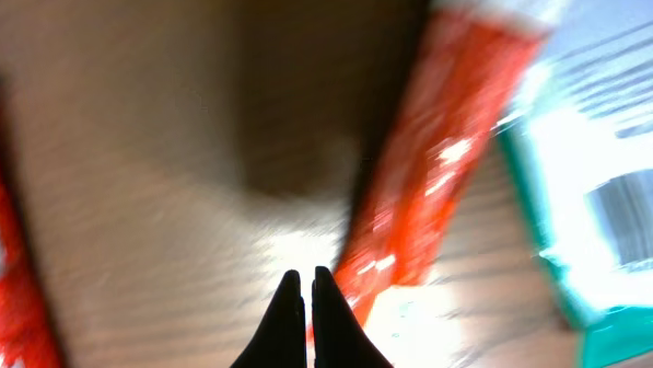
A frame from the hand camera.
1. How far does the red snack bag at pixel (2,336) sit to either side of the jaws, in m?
0.103 m left
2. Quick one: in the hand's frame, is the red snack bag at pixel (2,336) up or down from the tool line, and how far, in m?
0.033 m down
